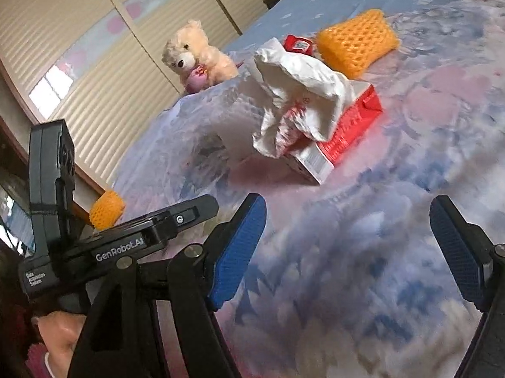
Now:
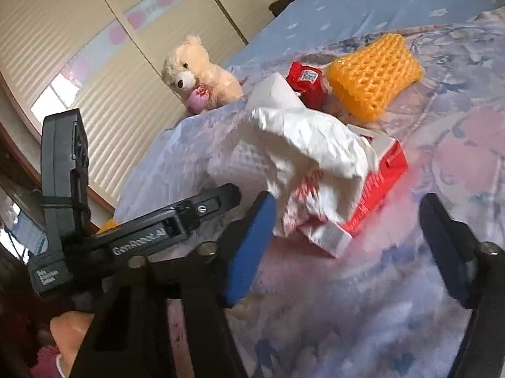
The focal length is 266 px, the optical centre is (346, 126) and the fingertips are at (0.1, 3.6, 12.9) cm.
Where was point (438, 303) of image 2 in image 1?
[406, 212]
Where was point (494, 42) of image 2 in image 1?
[463, 18]
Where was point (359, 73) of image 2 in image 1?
[343, 38]
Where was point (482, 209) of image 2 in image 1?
[443, 136]
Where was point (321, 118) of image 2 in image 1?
[310, 58]
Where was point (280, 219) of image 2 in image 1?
[272, 140]
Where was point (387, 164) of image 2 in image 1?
[363, 105]
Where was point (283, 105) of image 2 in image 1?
[280, 50]
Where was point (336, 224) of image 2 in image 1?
[319, 149]
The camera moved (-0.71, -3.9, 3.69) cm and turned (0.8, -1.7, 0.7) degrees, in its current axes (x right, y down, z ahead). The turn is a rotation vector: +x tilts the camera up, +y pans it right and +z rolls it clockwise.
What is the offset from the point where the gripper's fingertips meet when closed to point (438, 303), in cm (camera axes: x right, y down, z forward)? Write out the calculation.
In image 1: (406, 212)
Lens distortion: too large to triangulate
Depth ≈ 10.8 cm
Right of the camera ≈ 4.7 cm
Down from the camera ≈ 9.1 cm
Offset = (right, down, depth) - fingertips = (4.7, 9.1, 10.8) - (0.1, 3.6, 12.9) = (4.6, 5.5, -2.1) cm
Between the fingers? no
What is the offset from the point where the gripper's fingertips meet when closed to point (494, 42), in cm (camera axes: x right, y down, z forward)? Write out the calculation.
In image 1: (463, 18)
Lens distortion: too large to triangulate
Depth ≈ 23.3 cm
Right of the camera ≈ 15.3 cm
Down from the camera ≈ -8.7 cm
Offset = (right, down, depth) - fingertips = (15.3, -8.7, 23.3) - (0.1, 3.6, 12.9) = (15.2, -12.3, 10.4) cm
Between the fingers? no
